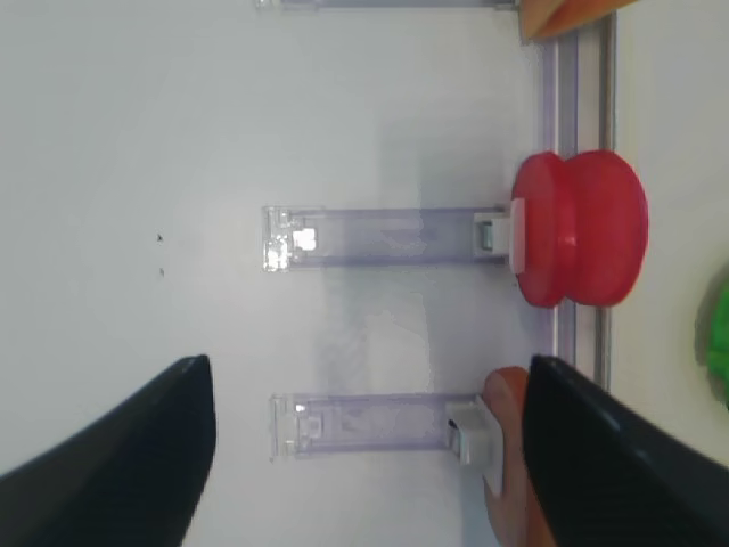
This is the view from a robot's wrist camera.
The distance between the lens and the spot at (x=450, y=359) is fourteen inches.
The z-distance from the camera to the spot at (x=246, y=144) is thirteen inches.
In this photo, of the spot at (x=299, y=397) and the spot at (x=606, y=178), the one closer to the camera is the spot at (x=606, y=178).
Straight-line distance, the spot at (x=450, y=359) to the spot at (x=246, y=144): seven inches.
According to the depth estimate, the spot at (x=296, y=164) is thirteen inches from the camera.
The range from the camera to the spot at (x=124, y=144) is thirteen inches.
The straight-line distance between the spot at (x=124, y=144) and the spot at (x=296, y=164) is four inches.
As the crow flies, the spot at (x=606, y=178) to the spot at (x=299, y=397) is eight inches.
